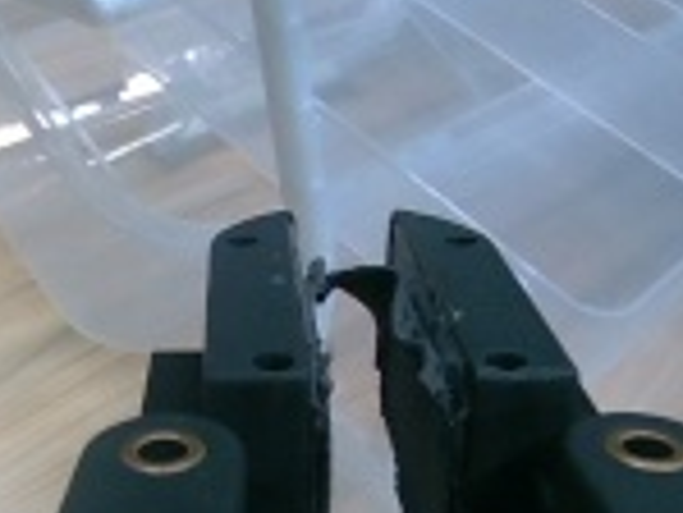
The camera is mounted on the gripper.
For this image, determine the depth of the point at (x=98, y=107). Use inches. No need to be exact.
About 17 inches.
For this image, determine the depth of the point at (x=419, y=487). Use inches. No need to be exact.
About 4 inches.
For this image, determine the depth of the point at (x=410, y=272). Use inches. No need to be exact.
About 4 inches.
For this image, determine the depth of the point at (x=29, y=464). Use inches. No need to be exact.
About 12 inches.
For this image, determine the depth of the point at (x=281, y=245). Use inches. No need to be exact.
About 4 inches.
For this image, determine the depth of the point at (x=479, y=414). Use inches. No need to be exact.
About 3 inches.
